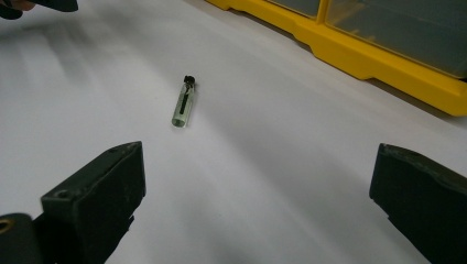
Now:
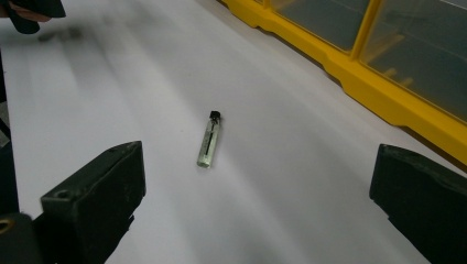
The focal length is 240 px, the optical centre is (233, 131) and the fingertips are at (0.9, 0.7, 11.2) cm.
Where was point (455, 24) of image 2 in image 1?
out of view
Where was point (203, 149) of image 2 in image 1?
[178, 108]
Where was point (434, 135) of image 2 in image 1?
[400, 81]
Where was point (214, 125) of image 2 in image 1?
[189, 89]
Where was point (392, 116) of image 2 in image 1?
[360, 70]
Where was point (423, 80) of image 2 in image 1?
[385, 36]
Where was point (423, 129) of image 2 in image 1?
[391, 77]
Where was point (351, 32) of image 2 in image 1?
out of view
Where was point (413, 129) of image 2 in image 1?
[380, 79]
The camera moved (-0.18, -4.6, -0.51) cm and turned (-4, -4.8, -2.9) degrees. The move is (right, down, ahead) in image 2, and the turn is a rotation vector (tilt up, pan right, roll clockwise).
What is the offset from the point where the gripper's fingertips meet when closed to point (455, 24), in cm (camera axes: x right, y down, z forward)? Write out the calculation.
In image 1: out of view, so can't triangulate
Depth ≈ 13.8 cm
Right of the camera = (x - centre x) · depth / focal length = (455 - 233) · 13.8 / 240 = 12.8 cm
Down from the camera = (y - centre y) · depth / focal length = (24 - 131) · 13.8 / 240 = -6.2 cm
Offset = (right, down, depth) - fingertips = (12.8, -6.2, 13.8) - (0.9, 0.7, 11.2) = (11.9, -6.9, 2.6) cm
If I closed now, would that point be between the fingertips? no
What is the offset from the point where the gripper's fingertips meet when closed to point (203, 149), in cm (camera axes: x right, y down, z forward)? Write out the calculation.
In image 1: (178, 108)
Lens distortion: small
With the camera's turn undone = (178, 108) rotated by (4, 4.8, 2.9) degrees = (200, 89)
Shift in y = 89 - 149 = -60 px
Pixels from centre = 89 - 131 = -42 px
Depth = (focal length · move down - pixels from centre · move ahead) / shift = (240 · (-4.6) - (-42) · (-0.51)) / (-60) = (-1104 - 21.42) / (-60) = -1125.42 / (-60) = 18.8 cm
Right of the camera = (x - centre x) · depth / focal length = (203 - 233) · 18.8 / 240 = -2.4 cm
Down from the camera = (y - centre y) · depth / focal length = (149 - 131) · 18.8 / 240 = 1.4 cm
Offset = (right, down, depth) - fingertips = (-2.4, 1.4, 18.8) - (0.9, 0.7, 11.2) = (-3.3, 0.7, 7.6) cm
If I closed now, would that point be between the fingertips? no
